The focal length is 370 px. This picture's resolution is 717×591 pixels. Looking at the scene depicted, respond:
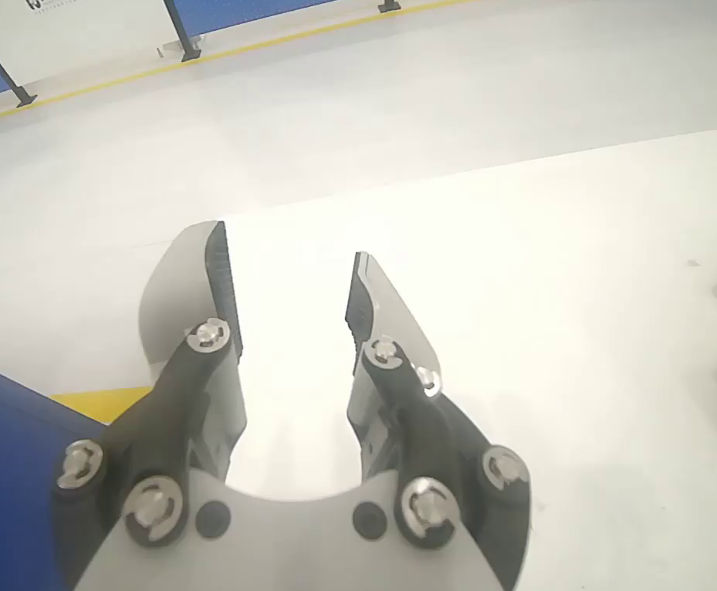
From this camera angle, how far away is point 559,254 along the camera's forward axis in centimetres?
39.8

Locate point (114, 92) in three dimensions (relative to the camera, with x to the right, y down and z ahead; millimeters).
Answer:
(-1812, -1525, 2364)

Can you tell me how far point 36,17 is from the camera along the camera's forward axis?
6.682 ft

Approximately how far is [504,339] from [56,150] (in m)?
2.802

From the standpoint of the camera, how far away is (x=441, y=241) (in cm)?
42.0

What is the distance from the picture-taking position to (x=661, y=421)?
307 mm

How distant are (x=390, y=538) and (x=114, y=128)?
2760 mm

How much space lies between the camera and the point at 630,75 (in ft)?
5.672

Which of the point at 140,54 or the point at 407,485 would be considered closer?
the point at 407,485

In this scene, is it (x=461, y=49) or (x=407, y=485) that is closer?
(x=407, y=485)

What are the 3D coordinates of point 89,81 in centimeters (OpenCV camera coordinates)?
(-213.5, -171.8, 247.3)

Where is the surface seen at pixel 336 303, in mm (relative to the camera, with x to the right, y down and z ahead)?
(-22, 8, 384)

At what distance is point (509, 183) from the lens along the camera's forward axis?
1.513ft

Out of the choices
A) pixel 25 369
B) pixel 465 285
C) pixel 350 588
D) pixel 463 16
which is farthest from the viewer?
pixel 463 16

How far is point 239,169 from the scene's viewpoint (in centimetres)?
165.4

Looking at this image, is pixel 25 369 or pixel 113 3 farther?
pixel 113 3

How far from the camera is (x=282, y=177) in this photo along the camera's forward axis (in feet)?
5.205

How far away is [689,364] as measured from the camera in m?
0.329

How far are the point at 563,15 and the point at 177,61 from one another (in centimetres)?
261.2

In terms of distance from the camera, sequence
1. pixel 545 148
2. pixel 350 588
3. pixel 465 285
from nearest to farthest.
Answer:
pixel 350 588
pixel 465 285
pixel 545 148

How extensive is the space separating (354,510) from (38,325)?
1.745m

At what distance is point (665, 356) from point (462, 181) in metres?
0.263

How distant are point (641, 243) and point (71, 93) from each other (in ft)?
11.987
